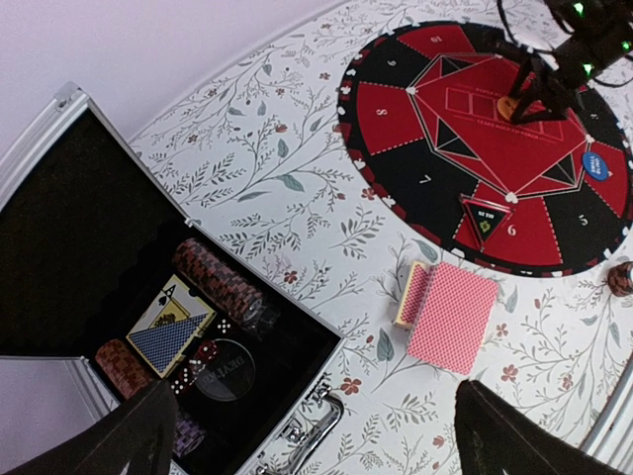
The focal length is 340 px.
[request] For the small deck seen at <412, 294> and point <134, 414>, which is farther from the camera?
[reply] the small deck seen at <412, 294>
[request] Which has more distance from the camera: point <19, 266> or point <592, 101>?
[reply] point <592, 101>
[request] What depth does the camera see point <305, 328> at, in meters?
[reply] 0.311 m
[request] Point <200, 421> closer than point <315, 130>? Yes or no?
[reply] yes
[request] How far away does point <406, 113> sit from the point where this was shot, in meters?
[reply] 0.418 m
